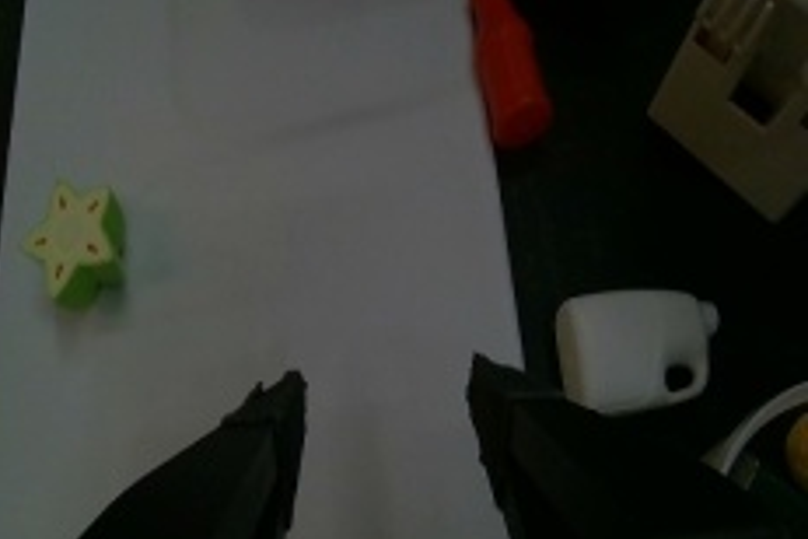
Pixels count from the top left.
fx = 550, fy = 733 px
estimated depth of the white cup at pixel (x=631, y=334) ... 24.0 centimeters
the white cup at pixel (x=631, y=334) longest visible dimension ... 6.4 centimeters
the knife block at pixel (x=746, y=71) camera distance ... 24.6 centimeters
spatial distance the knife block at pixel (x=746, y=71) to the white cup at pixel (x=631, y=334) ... 10.5 centimeters
